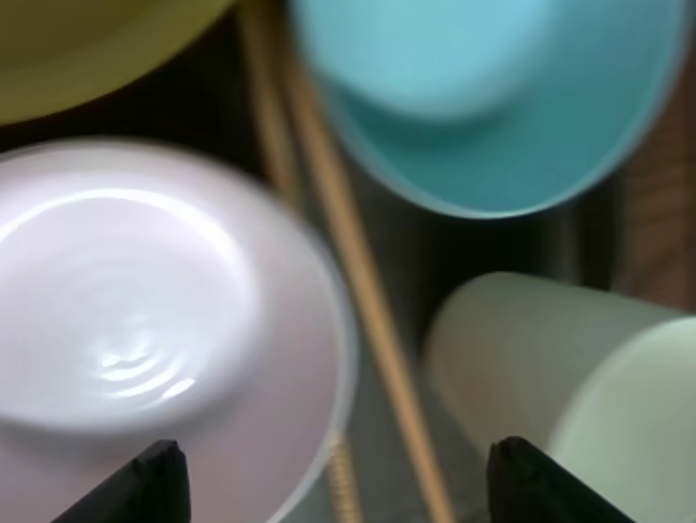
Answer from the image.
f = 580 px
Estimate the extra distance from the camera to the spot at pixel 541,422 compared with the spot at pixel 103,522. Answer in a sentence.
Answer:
Behind the spot at pixel 103,522, at a greater camera distance, sits the spot at pixel 541,422, by 84mm.
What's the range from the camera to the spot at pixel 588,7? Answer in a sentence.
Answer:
Along the camera's viewing axis, the spot at pixel 588,7 is 188mm out.
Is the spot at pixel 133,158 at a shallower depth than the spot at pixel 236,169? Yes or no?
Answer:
Yes
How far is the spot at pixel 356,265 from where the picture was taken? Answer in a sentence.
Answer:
Relative to the camera, the spot at pixel 356,265 sits at a depth of 203mm.
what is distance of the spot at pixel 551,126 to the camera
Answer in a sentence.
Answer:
The camera is separated from the spot at pixel 551,126 by 192mm.
